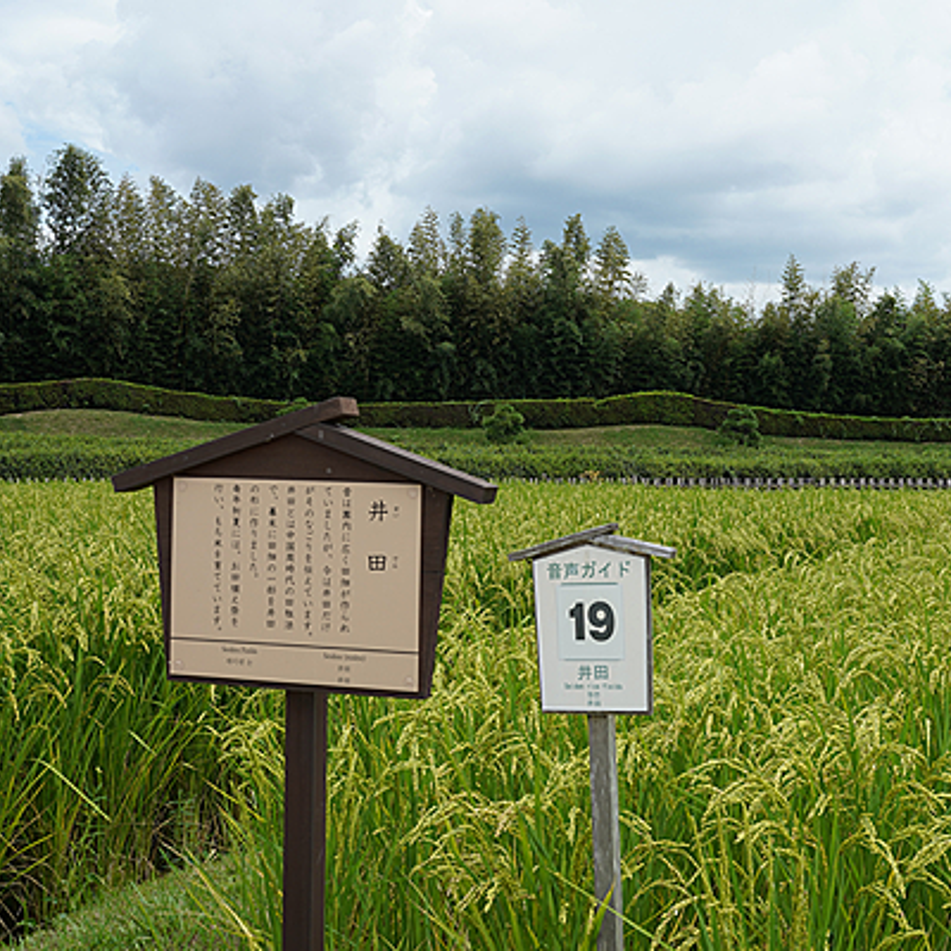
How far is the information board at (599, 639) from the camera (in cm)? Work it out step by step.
Edges: (591, 545), (592, 714)
True size ~ 35.1 cm
Size in the image = sqrt((592 - 591)**2 + (714 - 545)**2) = 169 px
Focal length ~ 850 px
Depth = focal length * true size / size in the image = 850 * 35.1 / 169 = 176.5 cm
